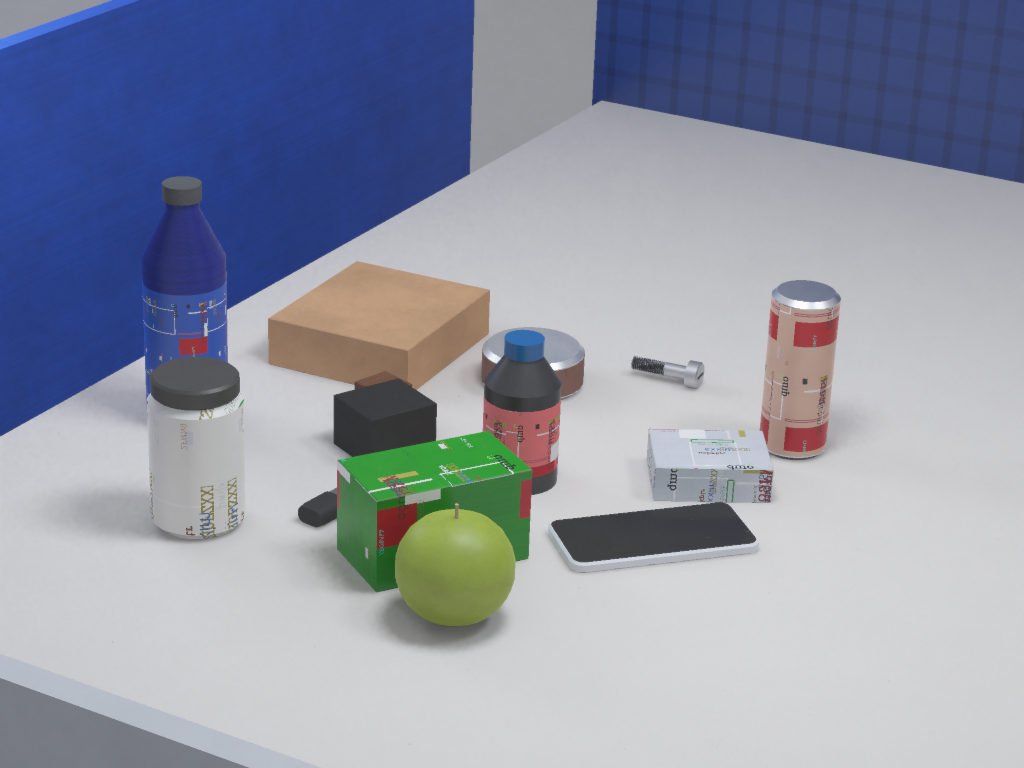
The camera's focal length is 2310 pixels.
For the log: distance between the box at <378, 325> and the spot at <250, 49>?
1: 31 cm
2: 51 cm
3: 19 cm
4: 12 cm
2
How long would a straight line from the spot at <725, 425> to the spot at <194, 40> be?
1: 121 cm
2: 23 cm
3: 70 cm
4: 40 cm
3
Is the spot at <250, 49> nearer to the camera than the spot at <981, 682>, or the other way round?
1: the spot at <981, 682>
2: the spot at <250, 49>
1
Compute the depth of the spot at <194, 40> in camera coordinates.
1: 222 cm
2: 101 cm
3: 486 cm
1
